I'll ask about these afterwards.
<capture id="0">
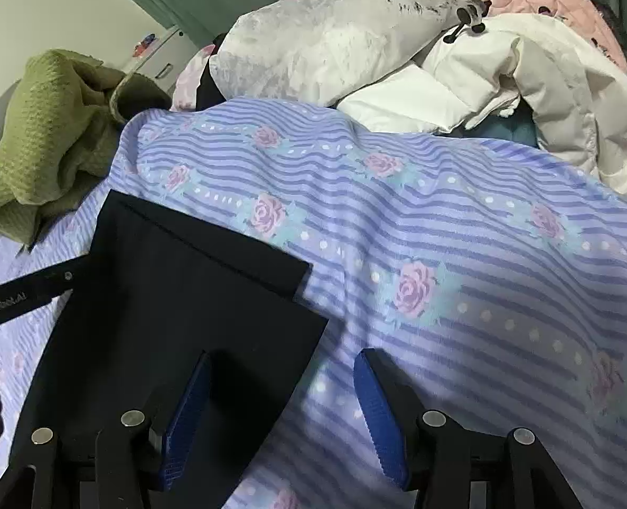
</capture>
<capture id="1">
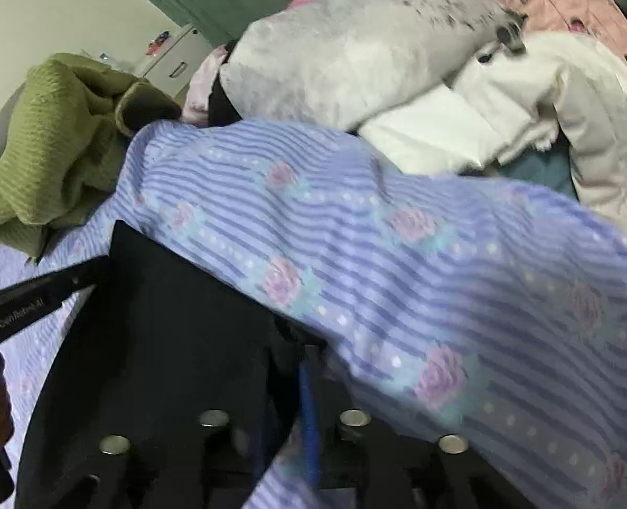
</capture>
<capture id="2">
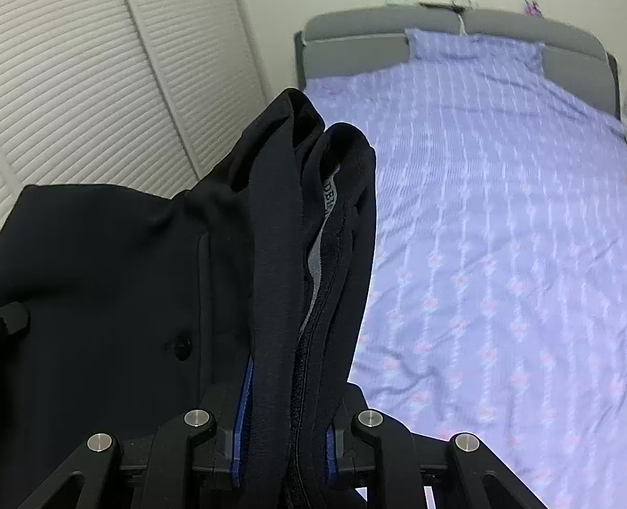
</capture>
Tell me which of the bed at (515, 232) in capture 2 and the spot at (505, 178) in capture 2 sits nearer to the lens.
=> bed at (515, 232) in capture 2
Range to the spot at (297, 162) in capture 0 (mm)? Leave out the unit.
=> 166
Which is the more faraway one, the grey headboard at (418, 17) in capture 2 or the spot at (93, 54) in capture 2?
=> grey headboard at (418, 17) in capture 2
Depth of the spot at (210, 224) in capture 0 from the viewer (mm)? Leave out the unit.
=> 160
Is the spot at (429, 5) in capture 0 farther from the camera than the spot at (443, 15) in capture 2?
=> No
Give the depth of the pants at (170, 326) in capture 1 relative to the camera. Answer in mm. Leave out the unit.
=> 146
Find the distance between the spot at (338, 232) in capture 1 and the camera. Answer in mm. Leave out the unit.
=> 137
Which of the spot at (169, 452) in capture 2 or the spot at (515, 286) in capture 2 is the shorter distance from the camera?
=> spot at (169, 452) in capture 2
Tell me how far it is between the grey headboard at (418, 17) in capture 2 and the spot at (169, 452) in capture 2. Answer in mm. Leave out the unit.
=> 1865
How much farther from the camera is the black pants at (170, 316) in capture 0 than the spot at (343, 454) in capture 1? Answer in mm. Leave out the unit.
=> 76
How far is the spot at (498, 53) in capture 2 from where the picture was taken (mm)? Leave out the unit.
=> 1121
